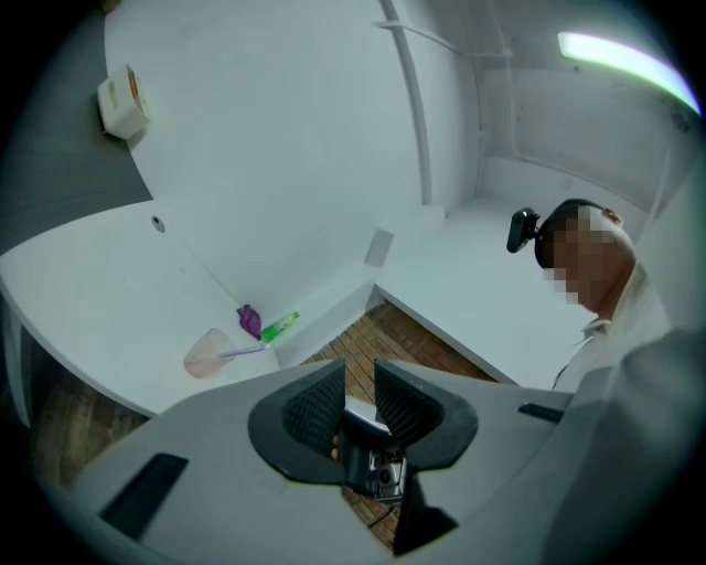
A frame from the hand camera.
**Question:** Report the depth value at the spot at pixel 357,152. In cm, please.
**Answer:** 67.6 cm

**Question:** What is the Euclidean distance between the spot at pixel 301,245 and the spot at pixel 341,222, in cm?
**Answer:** 23.0 cm

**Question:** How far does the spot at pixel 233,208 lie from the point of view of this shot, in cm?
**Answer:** 49.7 cm

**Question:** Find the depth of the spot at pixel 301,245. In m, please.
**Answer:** 0.735 m

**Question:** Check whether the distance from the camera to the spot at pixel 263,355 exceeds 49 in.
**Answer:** no

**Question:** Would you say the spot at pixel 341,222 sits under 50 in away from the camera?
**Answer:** yes

